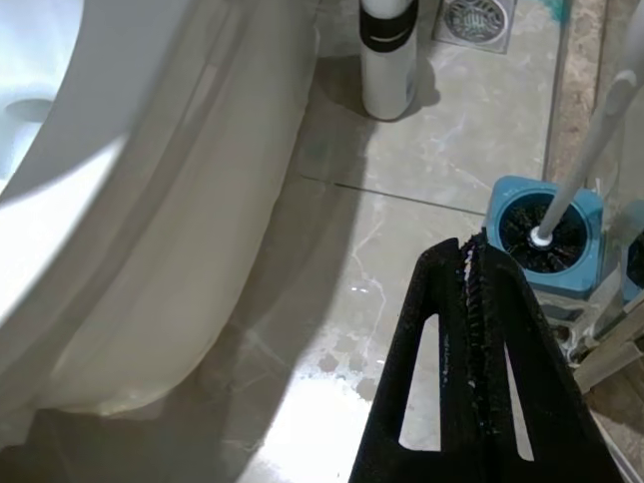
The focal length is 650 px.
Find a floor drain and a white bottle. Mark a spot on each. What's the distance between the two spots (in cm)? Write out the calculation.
Floor drain: pixel (478, 16), depth ~ 86.2 cm
White bottle: pixel (387, 28), depth ~ 65.1 cm
Difference in the image plane ~ 15.7 cm
Depth difference = 86.2 - 65.1 = 21.1 cm
Distance = sqrt(difference in the image plane**2 + depth difference**2) = sqrt(15.7**2 + 21.1**2) = 26.3 cm
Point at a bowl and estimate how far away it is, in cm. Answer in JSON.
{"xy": [89, 262], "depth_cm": 34.8}
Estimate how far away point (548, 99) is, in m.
0.824
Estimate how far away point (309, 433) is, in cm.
67.8
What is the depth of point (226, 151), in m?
0.588
